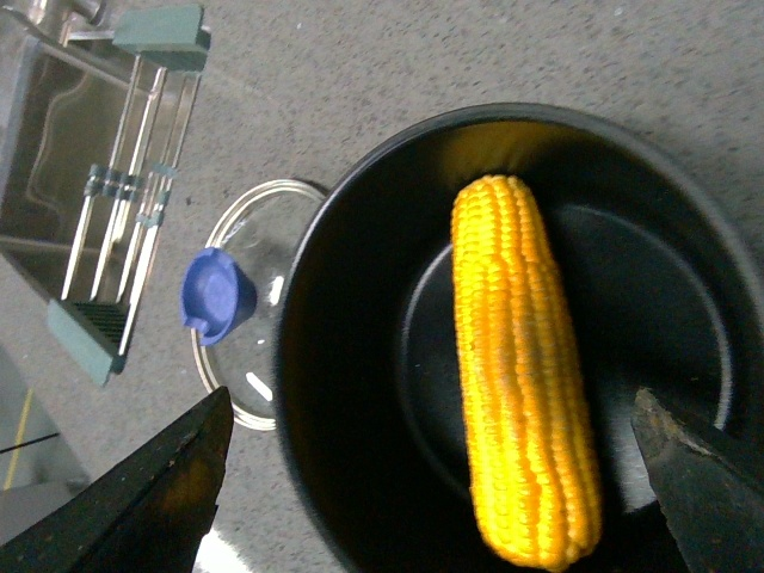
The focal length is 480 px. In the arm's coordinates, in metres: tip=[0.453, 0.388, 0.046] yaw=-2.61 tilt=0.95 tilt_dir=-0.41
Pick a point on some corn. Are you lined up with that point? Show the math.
Corn: pixel (518, 370)
Spot straight below the gripper: (574, 395)
Error right in the image ≈ -0.017 m
Error up in the image ≈ 0.009 m
Image right, in the arm's axes = (cos(yaw), sin(yaw)) = (cos(-2.61), sin(-2.61)) = (-0.862, -0.507)
Image up, in the arm's axes = (-sin(yaw), cos(yaw)) = (0.507, -0.862)
Move = error right × image right + error up × image up = -0.017 × (-0.862, -0.507) + 0.009 × (0.507, -0.862) = (0.019, 0.001) m
Target = tip + move = (0.453, 0.388) + (0.019, 0.001) = (0.472, 0.389) m
Length of the move = √(0.019² + 0.001²) = 0.019 m
Lined up (within 0.02 m)? 0.019 < 0.02, so yes
